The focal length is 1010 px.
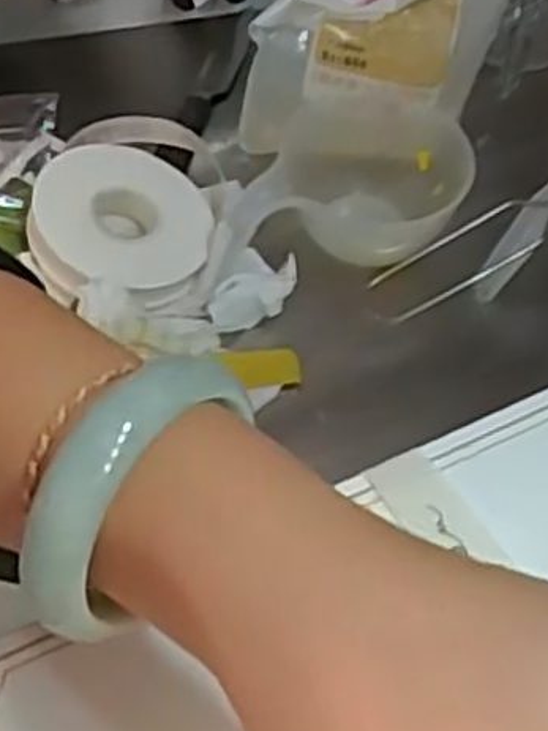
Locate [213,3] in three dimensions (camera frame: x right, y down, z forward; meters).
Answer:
(-0.054, -0.325, 0.880)

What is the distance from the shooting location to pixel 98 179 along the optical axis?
66.7cm

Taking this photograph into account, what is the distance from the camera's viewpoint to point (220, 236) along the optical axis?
66.0 centimetres

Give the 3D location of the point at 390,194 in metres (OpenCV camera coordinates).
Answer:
(0.084, -0.124, 0.714)

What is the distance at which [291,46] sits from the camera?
709mm

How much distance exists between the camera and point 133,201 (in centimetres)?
66.8

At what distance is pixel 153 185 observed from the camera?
674 mm

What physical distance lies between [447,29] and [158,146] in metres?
0.22

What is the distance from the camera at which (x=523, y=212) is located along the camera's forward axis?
0.64m

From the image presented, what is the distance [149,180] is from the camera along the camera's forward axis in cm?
67.4

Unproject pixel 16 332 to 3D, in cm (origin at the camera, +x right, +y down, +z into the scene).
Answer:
(-5.6, -0.8, 22.7)

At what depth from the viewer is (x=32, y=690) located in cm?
28.2

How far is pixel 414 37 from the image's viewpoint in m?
0.67
